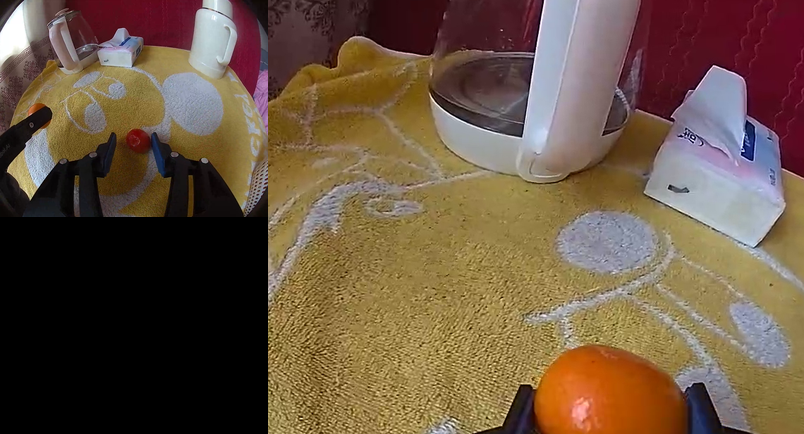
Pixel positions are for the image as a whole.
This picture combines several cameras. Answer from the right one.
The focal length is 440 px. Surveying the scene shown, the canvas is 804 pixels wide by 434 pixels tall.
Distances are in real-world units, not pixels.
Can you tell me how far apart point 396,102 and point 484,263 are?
0.184 m

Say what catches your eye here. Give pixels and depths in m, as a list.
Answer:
- orange [613, 412]: 0.093 m
- yellow towel [334, 314]: 0.172 m

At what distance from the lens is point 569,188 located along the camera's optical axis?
0.285 meters

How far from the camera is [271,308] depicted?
0.163 m

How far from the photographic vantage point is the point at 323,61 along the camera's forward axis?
24.28 inches

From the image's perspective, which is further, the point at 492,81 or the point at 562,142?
the point at 492,81

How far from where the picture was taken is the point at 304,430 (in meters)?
0.130

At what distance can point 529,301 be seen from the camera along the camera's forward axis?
19.9 cm

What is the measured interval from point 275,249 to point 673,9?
0.649 meters

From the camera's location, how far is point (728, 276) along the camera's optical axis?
0.792ft

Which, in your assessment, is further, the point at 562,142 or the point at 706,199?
the point at 706,199

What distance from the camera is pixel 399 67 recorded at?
323 millimetres

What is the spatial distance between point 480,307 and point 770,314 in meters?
0.162

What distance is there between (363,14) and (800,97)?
2.614 feet

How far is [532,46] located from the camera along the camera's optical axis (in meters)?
0.241

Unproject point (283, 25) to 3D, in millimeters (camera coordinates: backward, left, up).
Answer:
(-523, 384, 295)

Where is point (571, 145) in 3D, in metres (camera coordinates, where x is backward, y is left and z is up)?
(-0.222, -0.017, 0.037)
